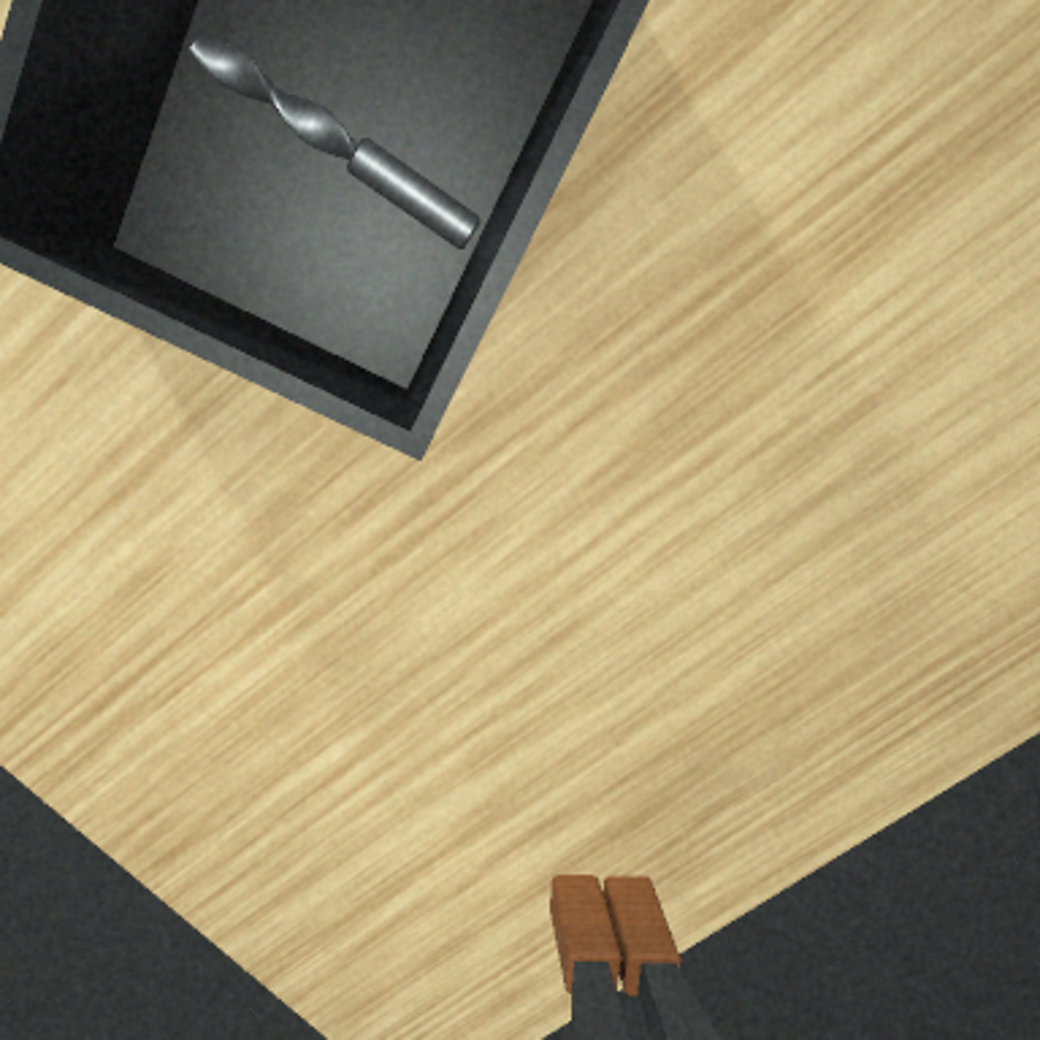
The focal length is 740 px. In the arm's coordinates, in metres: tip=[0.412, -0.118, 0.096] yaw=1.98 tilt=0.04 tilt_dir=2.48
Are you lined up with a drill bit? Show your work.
Drill bit: pixel (339, 142)
Going straight down, the gripper lands at: (501, 599)
Offset right in the picture ≈ -0.045 m
Offset up in the picture ≈ 0.123 m
Picture right, in the arm's axes = (cos(yaw), sin(yaw)) = (cos(1.98), sin(1.98)) = (-0.398, 0.917)
Picture up, in the arm's axes = (-sin(yaw), cos(yaw)) = (-0.917, -0.398)
Move = offset right * picture right + offset up * picture up = -0.045 * (-0.398, 0.917) + 0.123 * (-0.917, -0.398) = (-0.095, -0.090) m
Target = tip + move = (0.412, -0.118) + (-0.095, -0.090) = (0.317, -0.208) m
Length of the move = sqrt((-0.095)^2 + (-0.090)^2) = 0.131 m
Lined up (within 0.02 m)? 0.131 >= 0.02, so no
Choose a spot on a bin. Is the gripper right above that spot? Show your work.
Bin: pixel (274, 204)
Going straight down, the gripper lands at: (501, 599)
Offset right in the picture ≈ -0.062 m
Offset up in the picture ≈ 0.111 m
Picture right, in the arm's axes = (cos(yaw), sin(yaw)) = (cos(1.98), sin(1.98)) = (-0.398, 0.917)
Picture up, in the arm's axes = (-sin(yaw), cos(yaw)) = (-0.917, -0.398)
Move = offset right * picture right + offset up * picture up = -0.062 * (-0.398, 0.917) + 0.111 * (-0.917, -0.398) = (-0.077, -0.101) m
Target = tip + move = (0.412, -0.118) + (-0.077, -0.101) = (0.335, -0.219) m
Length of the move = sqrt((-0.077)^2 + (-0.101)^2) = 0.127 m
Lined up (within 0.02 m)? 0.127 >= 0.02, so no
